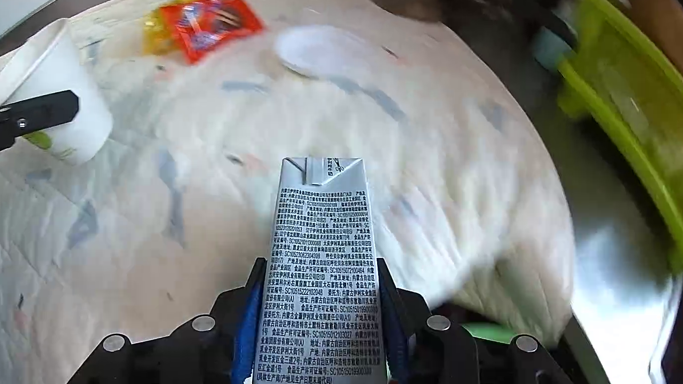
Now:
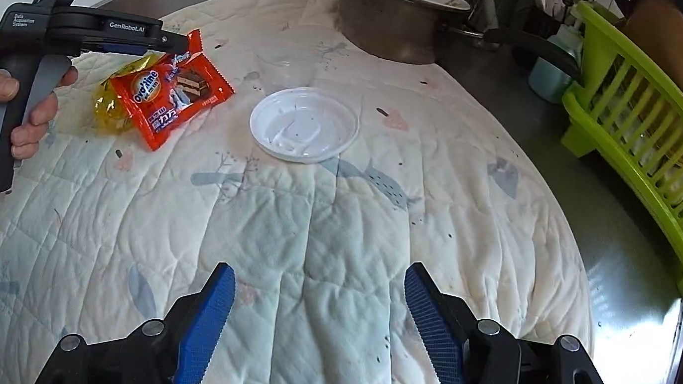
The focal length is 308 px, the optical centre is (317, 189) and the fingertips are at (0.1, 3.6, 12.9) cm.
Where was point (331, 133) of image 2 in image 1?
[343, 61]
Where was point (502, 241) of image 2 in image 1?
[483, 159]
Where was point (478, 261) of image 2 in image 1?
[460, 171]
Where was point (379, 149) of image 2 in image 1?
[382, 76]
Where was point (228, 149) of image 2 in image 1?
[256, 67]
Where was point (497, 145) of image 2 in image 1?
[490, 92]
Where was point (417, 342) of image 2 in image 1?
[401, 225]
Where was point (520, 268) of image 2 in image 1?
[499, 184]
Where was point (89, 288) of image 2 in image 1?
[118, 166]
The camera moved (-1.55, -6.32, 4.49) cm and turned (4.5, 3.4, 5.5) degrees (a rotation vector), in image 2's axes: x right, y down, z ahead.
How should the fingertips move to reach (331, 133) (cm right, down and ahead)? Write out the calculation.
In image 1: (343, 61)
Lens distortion: too large to triangulate
Depth by eye ≈ 27.8 cm
Right of the camera = (x - centre x) * depth / focal length = (331 - 317) * 27.8 / 308 = 1.3 cm
Down from the camera = (y - centre y) * depth / focal length = (133 - 189) * 27.8 / 308 = -5.1 cm
Offset = (right, down, depth) - fingertips = (1.3, -5.1, 27.8) - (0.1, 3.6, 12.9) = (1.2, -8.7, 14.9) cm
Between the fingers? no
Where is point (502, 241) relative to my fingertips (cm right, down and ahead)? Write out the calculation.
In image 1: (483, 159)
Lens distortion: too large to triangulate
Depth by eye ≈ 20.8 cm
Right of the camera ≈ 14.6 cm
Down from the camera ≈ 4.1 cm
Offset = (right, down, depth) - fingertips = (14.6, 4.1, 20.8) - (0.1, 3.6, 12.9) = (14.5, 0.5, 7.9) cm
Between the fingers? no
